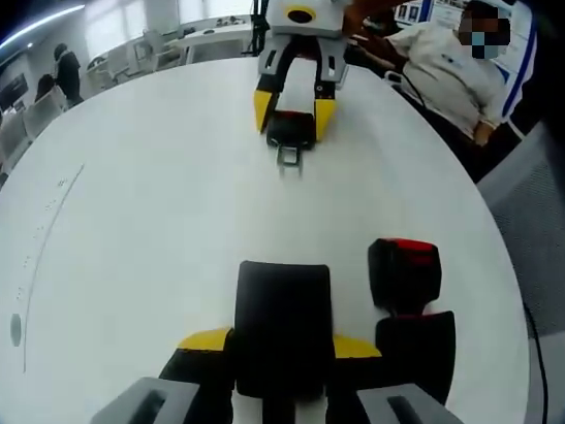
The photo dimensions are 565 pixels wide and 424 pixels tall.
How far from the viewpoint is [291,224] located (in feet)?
0.563

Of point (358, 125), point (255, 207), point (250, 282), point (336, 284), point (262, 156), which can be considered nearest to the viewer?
point (250, 282)

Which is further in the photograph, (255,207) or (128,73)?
(128,73)

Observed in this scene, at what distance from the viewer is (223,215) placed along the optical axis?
0.172m

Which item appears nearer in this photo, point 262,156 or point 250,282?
point 250,282

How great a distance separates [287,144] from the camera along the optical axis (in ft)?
0.717

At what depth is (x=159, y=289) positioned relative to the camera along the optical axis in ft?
0.426

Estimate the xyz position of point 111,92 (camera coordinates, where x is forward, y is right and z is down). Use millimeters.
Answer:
(399, -461, -349)

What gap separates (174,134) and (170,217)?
13.4 centimetres

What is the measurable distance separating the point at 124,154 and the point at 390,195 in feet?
1.026

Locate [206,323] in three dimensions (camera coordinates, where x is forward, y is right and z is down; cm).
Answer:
(12.1, -4.9, 7.0)

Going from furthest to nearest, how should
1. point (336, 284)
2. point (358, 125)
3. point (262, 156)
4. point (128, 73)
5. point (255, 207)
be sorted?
point (128, 73)
point (358, 125)
point (262, 156)
point (255, 207)
point (336, 284)

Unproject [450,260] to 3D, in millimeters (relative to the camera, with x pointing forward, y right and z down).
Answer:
(162, 163, 42)

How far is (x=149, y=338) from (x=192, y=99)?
34.1 cm

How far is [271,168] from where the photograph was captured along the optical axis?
208 mm

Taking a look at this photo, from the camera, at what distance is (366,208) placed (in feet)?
0.616

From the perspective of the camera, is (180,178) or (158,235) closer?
(158,235)

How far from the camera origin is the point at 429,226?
0.604ft

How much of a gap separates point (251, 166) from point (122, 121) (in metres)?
0.272

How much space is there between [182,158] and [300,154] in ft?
0.407

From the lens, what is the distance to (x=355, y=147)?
24.5cm

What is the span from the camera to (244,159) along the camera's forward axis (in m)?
0.214

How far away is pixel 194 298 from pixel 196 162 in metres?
0.138
